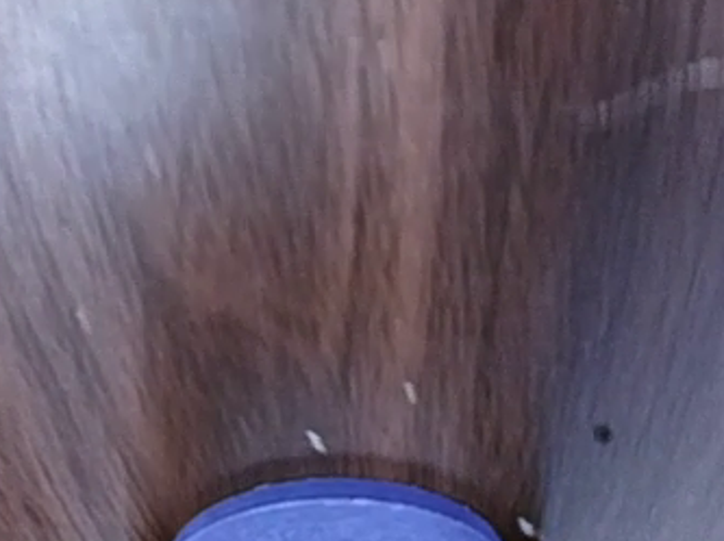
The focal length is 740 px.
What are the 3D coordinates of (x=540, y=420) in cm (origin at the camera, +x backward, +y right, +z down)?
(-7.9, 2.0, 1.7)

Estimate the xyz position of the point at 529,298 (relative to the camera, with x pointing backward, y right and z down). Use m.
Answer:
(-0.070, 0.016, 0.003)

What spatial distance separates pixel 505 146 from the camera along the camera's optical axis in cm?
6.2

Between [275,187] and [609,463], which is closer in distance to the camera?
[275,187]

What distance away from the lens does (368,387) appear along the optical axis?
0.247 feet

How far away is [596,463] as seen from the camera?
83 millimetres

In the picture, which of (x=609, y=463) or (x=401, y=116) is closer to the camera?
(x=401, y=116)

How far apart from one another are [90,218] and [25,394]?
0.082 ft

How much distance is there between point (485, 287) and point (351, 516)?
3.2 cm

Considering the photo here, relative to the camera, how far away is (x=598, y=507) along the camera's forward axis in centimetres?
8.8

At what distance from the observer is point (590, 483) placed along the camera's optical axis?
0.09 meters

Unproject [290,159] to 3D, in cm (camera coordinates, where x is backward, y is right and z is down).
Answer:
(-6.2, -0.6, -0.9)

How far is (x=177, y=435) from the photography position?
0.258 feet

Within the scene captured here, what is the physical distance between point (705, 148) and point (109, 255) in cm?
5.6

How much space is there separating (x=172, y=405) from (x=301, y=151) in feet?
0.11

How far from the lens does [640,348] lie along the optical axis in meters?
0.07

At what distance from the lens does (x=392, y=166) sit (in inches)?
2.46

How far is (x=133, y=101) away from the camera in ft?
0.19

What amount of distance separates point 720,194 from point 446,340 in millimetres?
31

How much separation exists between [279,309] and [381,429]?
19mm
